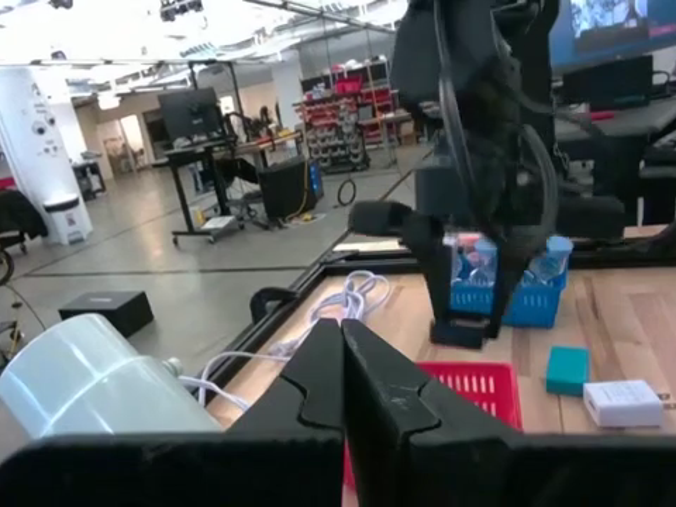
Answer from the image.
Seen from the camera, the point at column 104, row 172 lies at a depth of 5.779 meters.
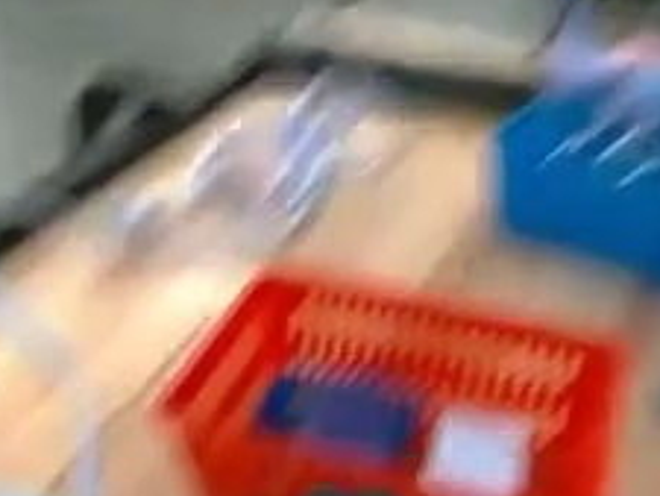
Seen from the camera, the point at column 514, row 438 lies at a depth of 0.377 meters.
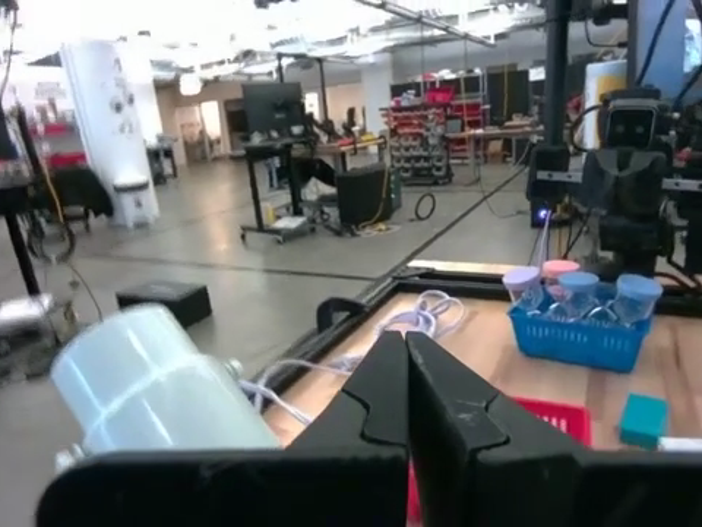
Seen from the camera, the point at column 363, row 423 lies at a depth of 0.065 meters.
